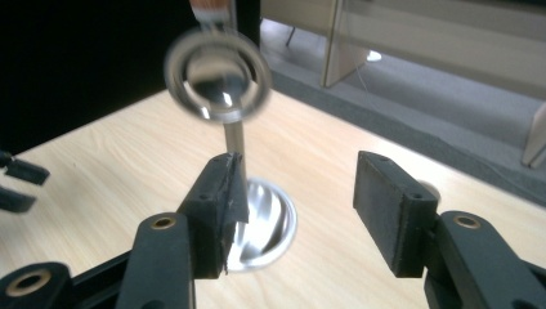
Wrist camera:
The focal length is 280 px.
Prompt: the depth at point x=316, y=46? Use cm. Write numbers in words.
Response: two hundred thirty-nine centimetres

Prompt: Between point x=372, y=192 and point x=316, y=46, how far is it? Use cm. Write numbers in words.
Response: two hundred fifty centimetres

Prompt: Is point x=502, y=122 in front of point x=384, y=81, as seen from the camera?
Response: yes

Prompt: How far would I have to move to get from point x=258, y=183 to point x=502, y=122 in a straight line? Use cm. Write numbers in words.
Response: one hundred ninety-one centimetres

